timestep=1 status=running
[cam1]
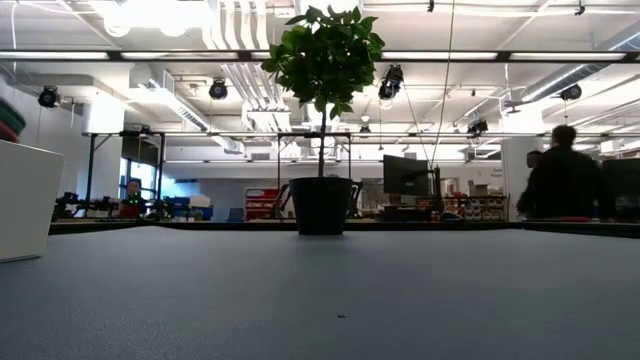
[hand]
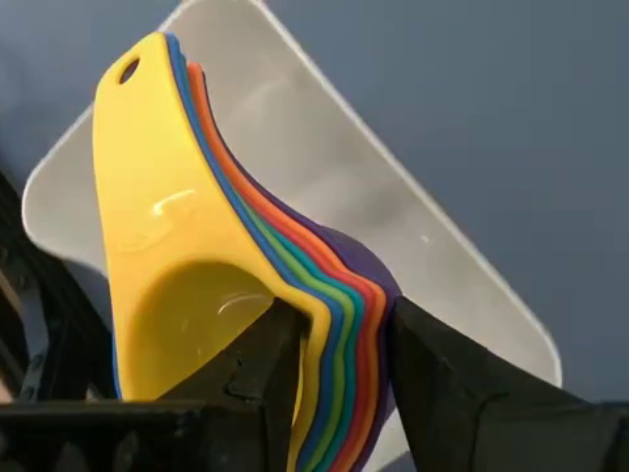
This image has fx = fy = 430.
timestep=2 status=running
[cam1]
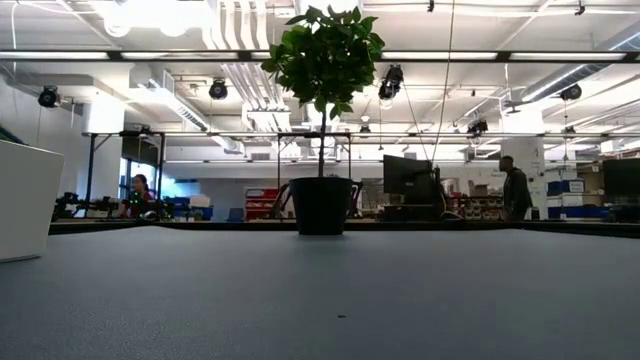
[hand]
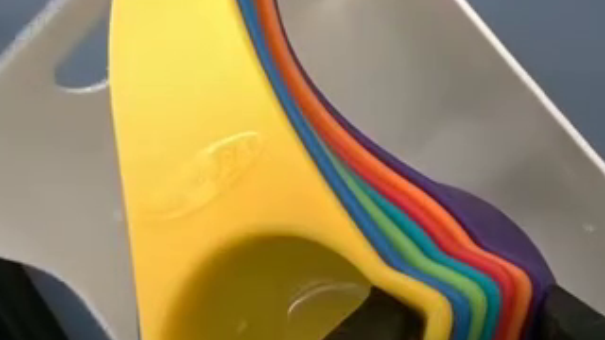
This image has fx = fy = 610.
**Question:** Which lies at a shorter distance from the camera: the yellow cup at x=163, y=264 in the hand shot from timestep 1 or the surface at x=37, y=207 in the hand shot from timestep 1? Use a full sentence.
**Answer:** The yellow cup at x=163, y=264 in the hand shot from timestep 1 is closest.

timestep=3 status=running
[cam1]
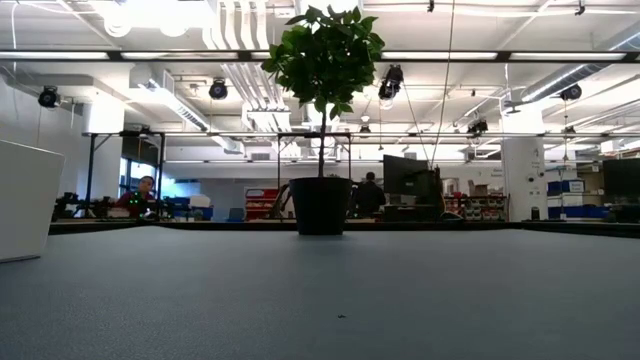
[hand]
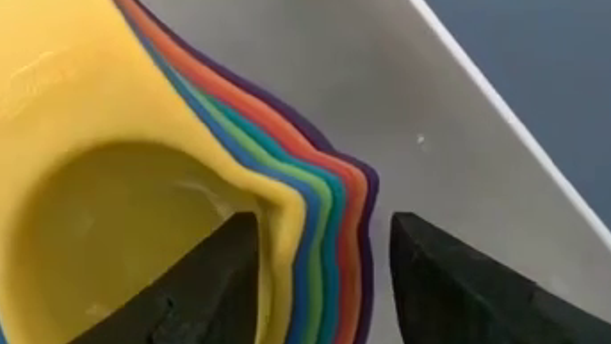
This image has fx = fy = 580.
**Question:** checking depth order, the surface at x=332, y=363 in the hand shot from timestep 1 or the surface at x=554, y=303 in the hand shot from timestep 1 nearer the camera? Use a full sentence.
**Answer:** The surface at x=332, y=363 in the hand shot from timestep 1 is closer to the camera.

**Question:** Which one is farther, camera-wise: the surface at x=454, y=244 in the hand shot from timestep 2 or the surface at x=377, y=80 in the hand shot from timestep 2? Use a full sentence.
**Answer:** The surface at x=377, y=80 in the hand shot from timestep 2, it's more distant.

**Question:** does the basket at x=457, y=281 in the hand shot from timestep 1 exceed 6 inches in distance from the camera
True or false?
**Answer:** True.

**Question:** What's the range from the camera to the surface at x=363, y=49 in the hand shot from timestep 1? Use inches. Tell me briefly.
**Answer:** Roughly 9.2 inches.

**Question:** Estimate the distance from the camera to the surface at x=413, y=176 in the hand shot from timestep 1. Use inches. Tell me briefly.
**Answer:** Looks like 9.3 inches.

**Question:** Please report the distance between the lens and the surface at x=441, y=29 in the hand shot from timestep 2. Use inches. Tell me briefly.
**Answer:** About 8.4 inches.

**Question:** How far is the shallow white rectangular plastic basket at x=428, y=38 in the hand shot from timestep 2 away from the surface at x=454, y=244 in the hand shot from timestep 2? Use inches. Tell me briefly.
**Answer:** Estimated: 4.8 inches.

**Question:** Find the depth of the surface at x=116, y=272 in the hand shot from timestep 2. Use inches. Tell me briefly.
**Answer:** Its depth is about 9.4 inches.

